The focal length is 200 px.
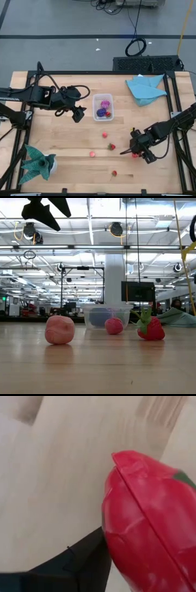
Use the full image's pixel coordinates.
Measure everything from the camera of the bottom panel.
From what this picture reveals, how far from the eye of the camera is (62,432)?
0.153 meters

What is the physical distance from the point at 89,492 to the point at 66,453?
33mm

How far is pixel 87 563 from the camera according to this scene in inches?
2.66

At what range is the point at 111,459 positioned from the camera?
0.140 metres

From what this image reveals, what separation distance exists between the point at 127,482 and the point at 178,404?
80 millimetres

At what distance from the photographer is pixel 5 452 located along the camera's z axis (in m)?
0.172

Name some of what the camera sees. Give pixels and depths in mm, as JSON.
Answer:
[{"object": "big oval red toy fruit", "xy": [159, 536], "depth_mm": 67}]

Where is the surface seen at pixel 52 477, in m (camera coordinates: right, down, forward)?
(-0.032, -0.012, 0.158)

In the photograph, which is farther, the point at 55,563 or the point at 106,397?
the point at 106,397

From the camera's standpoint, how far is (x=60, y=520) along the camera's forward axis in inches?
6.17

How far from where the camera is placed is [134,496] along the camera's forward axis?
0.245 ft

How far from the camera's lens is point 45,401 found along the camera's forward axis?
6.21 inches

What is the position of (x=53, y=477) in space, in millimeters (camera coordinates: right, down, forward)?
(-31, -12, 157)

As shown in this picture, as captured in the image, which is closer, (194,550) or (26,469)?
(194,550)

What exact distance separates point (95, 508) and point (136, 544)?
7.6 cm

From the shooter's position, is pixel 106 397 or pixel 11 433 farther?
pixel 11 433

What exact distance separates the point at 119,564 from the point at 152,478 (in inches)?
1.43

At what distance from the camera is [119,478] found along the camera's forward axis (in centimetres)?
8.1
